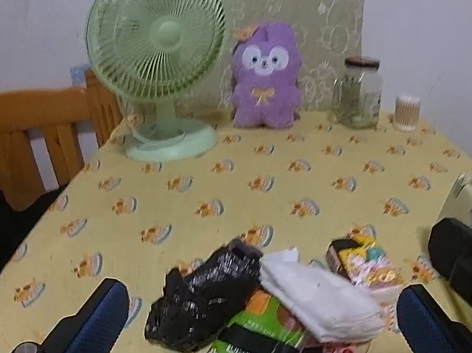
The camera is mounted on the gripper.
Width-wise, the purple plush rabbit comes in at 127 mm.
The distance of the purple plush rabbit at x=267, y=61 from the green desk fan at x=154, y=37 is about 271 mm.
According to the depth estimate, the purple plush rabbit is 608 mm from the camera.
